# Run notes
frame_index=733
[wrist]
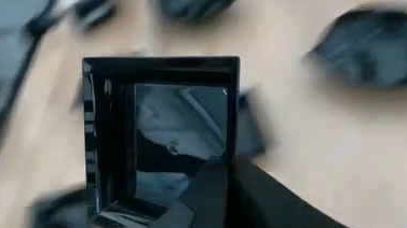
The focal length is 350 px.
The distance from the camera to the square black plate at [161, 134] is 12.3 cm.
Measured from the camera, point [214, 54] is 34.4 cm away.
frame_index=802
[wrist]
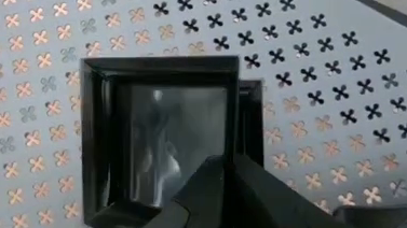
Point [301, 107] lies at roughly 15.4 cm from the camera.
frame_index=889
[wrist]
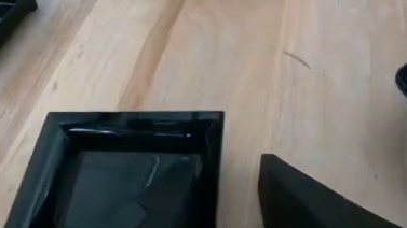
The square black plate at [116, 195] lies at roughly 10.8 cm from the camera.
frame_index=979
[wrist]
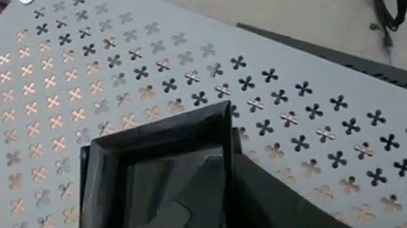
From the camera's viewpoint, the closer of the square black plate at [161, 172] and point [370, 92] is the square black plate at [161, 172].
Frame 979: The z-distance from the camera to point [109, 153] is 13.0 cm.
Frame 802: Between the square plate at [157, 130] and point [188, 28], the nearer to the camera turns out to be the square plate at [157, 130].
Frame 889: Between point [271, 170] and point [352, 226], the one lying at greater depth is point [271, 170].
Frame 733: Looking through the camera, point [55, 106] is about 36.4 cm away.
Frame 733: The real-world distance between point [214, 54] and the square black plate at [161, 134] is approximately 23.2 cm.
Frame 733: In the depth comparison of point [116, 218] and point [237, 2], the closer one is point [116, 218].
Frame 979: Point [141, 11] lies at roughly 18.1 cm from the camera.
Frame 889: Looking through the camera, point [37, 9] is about 17.8 cm away.
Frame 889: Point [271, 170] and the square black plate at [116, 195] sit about 4.8 cm from each other.
